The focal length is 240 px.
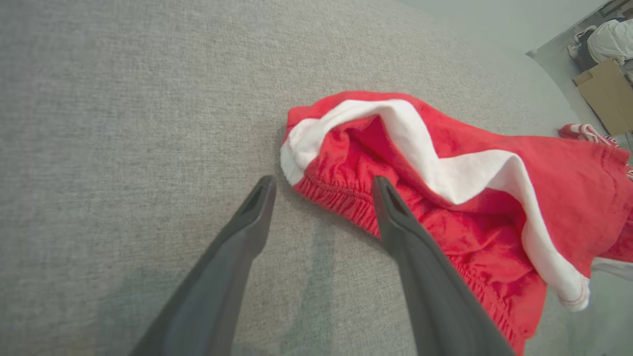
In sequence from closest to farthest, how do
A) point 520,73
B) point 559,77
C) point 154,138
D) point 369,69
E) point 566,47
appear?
point 154,138, point 369,69, point 520,73, point 559,77, point 566,47

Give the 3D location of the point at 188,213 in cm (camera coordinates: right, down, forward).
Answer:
(-5.9, 2.0, 11.1)

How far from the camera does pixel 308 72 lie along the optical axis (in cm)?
17.1

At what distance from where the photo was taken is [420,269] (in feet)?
0.216

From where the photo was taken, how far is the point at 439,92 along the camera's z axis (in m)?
0.231

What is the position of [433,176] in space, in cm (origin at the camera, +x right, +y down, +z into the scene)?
(6.4, 0.3, 13.0)

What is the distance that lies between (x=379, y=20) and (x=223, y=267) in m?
0.272

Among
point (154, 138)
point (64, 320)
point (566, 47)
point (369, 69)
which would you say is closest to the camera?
point (64, 320)

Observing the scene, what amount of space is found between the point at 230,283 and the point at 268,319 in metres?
0.060

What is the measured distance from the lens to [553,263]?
0.151m

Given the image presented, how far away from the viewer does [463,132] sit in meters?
0.163

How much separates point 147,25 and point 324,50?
118mm

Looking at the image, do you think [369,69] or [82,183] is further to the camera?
[369,69]

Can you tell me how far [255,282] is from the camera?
0.113 metres

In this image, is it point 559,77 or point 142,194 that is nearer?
point 142,194

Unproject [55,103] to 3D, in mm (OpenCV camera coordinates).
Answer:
(-120, -31, 105)

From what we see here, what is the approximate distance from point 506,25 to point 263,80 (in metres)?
1.025

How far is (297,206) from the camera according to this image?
0.133 metres

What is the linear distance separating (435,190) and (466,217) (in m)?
0.047

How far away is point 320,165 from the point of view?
0.109 meters

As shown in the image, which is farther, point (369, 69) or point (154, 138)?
point (369, 69)

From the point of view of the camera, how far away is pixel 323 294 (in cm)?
12.4

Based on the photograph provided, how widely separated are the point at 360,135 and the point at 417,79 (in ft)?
0.453
